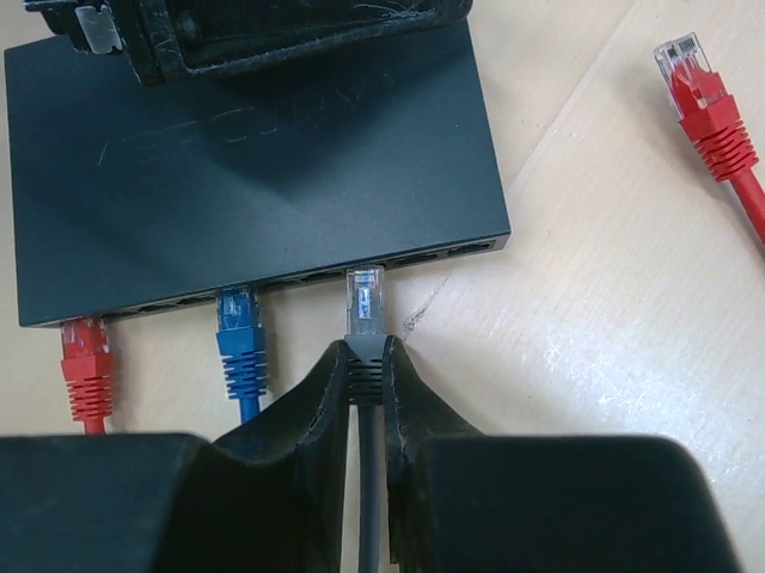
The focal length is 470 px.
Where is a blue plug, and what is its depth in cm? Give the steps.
Location: (240, 325)
Endpoints: (223, 358), (264, 350)
Size in pixels = √((264 - 223)² + (358 - 350)²) = 42 px
True size ≈ 1.3 cm
Depth = focal length · true size / size in pixels = 470 · 1.3 / 42 = 14.5 cm
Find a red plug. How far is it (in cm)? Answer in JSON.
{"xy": [89, 361], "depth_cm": 15.7}
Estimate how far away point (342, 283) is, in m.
0.162
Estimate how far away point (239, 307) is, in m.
0.152
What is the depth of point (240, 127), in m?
0.148
